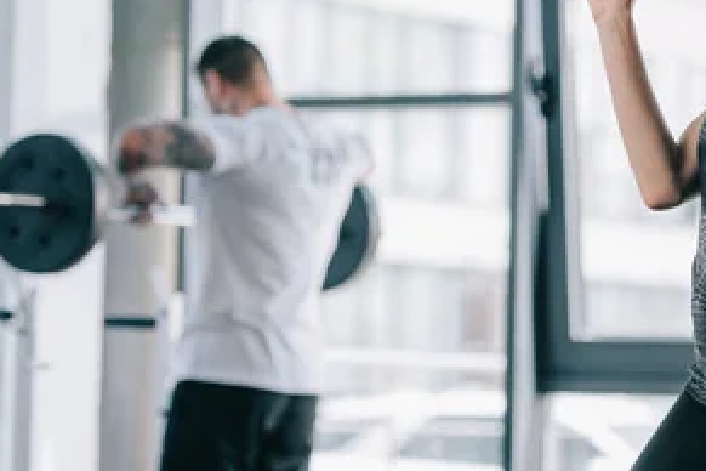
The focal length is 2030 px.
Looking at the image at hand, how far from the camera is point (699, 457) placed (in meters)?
1.98

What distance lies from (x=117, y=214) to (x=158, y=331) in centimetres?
55

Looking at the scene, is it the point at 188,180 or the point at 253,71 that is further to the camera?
the point at 188,180

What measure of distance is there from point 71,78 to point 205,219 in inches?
37.4

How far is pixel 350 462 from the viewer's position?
17.0 feet

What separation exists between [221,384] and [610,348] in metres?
0.91

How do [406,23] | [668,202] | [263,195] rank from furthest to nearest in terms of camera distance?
[406,23] → [263,195] → [668,202]

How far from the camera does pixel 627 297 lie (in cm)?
424

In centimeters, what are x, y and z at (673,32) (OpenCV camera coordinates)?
(67, -42, 418)

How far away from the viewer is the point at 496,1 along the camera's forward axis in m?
4.44

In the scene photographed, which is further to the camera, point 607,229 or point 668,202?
point 607,229

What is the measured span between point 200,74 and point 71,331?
872mm

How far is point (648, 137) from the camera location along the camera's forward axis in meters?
2.12

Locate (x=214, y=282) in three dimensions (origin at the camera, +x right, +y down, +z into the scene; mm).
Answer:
(-255, 87, 3780)

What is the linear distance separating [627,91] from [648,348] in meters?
2.12

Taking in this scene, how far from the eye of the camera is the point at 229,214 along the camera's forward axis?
12.4 feet

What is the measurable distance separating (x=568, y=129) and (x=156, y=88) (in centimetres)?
104

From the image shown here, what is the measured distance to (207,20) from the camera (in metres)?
4.74

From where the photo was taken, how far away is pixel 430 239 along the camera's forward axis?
476cm

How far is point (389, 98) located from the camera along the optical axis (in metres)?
4.57

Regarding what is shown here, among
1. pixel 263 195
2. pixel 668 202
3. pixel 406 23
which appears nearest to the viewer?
pixel 668 202

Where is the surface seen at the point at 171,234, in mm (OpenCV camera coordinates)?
(-430, -3, 4836)
